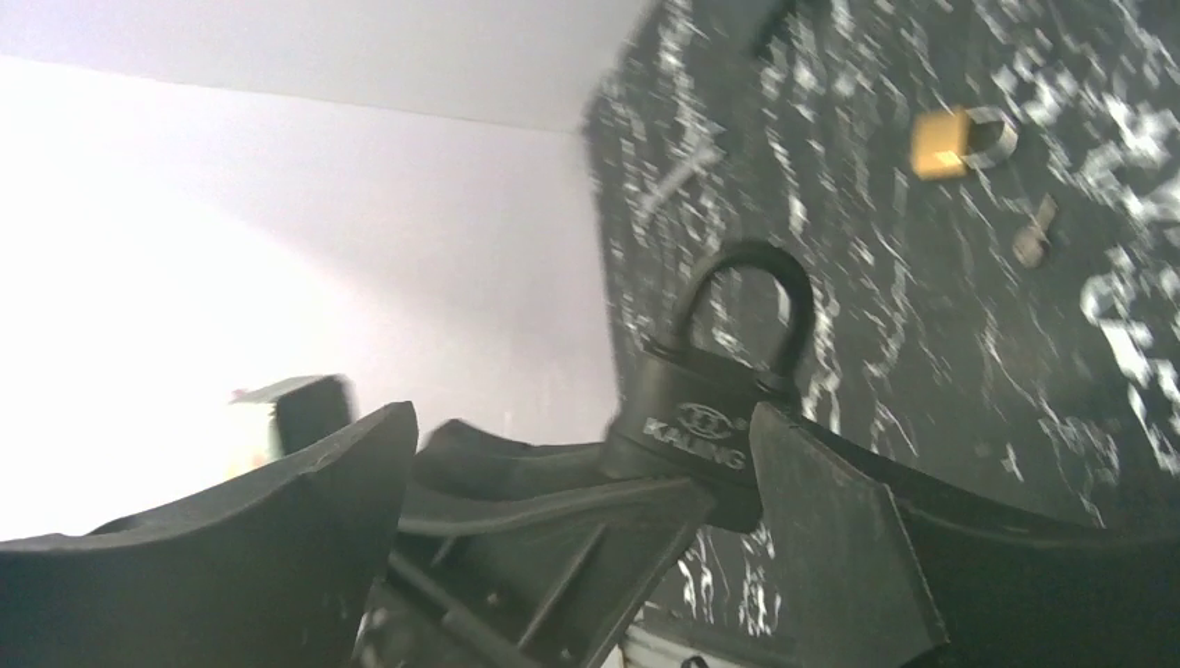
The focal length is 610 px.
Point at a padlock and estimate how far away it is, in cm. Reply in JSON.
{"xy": [678, 432], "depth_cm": 18.8}
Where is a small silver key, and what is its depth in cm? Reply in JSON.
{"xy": [1030, 244], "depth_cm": 32.5}
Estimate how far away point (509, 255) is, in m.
0.883
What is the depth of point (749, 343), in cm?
55.3
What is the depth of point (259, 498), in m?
0.085
